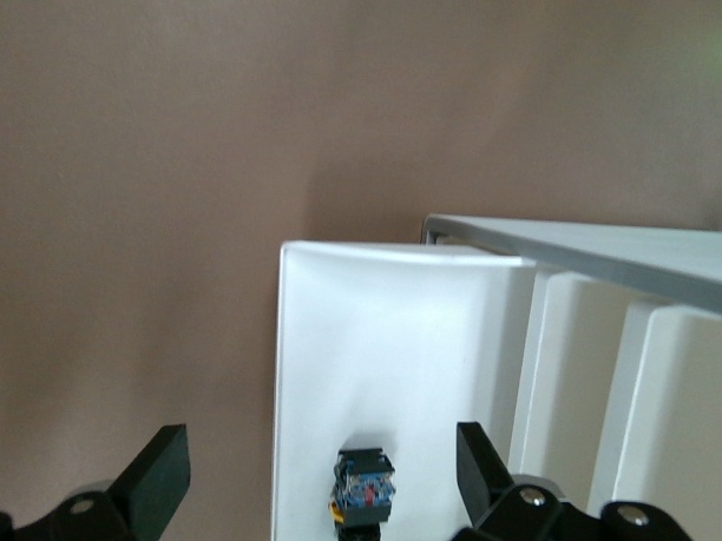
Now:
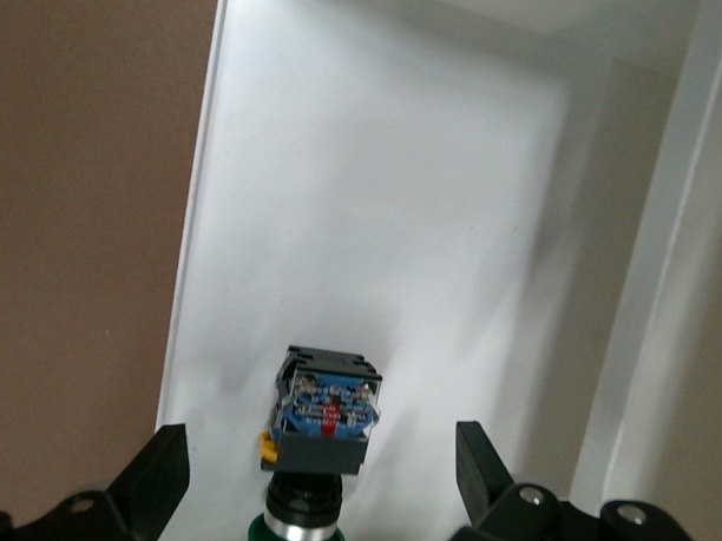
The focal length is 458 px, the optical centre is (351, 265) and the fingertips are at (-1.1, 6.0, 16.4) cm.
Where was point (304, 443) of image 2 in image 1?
[357, 511]
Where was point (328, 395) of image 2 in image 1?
[366, 484]
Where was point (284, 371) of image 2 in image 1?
[341, 471]
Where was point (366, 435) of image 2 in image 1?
[390, 500]
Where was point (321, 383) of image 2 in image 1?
[362, 479]
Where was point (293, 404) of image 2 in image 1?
[348, 492]
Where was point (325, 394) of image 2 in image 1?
[365, 484]
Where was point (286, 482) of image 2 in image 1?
[349, 531]
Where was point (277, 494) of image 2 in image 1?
[345, 537]
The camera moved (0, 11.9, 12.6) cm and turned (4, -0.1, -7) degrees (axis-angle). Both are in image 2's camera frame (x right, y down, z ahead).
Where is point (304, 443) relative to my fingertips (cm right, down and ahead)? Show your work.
Match in image 1: (357, 511)
Lens distortion: small
With the camera's turn undone = (357, 511) rotated by (-4, 0.1, 7) degrees = (325, 553)
Parallax in y = 553 - 443 = 110 px
Pixels from centre = 553 - 265 = 288 px
Depth = (focal length * move down - pixels from centre * move ahead) / parallax = (458 * 11.9 - 288 * 12.6) / 110 = (5450.2 - 3628.8) / 110 = 1821.4 / 110 = 16.6 cm
Right of the camera = (x - centre x) * depth / focal length = (304 - 351) * 16.6 / 458 = -1.7 cm
Down from the camera = (y - centre y) * depth / focal length = (443 - 265) * 16.6 / 458 = 6.5 cm
From the fingertips = (right, down, depth) - fingertips = (-1.7, 6.5, 16.6) - (-1.1, 6.0, 16.4) = (-0.6, 0.5, 0.2) cm
Would the fingertips close on that exact spot? yes
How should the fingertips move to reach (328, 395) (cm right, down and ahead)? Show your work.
Match in image 1: (366, 484)
Lens distortion: small
With the camera's turn undone = (366, 484) rotated by (-4, 0.1, 7) degrees = (338, 525)
Parallax in y = 525 - 395 = 130 px
Pixels from centre = 525 - 265 = 260 px
Depth = (focal length * move down - pixels from centre * move ahead) / parallax = (458 * 11.9 - 260 * 12.6) / 130 = (5450.2 - 3276) / 130 = 2174.2 / 130 = 16.7 cm
Right of the camera = (x - centre x) * depth / focal length = (328 - 351) * 16.7 / 458 = -0.8 cm
Down from the camera = (y - centre y) * depth / focal length = (395 - 265) * 16.7 / 458 = 4.7 cm
From the fingertips = (right, down, depth) - fingertips = (-0.8, 4.7, 16.7) - (-1.1, 6.0, 16.4) = (0.3, -1.3, 0.3) cm
Would the fingertips close on that exact spot? maybe
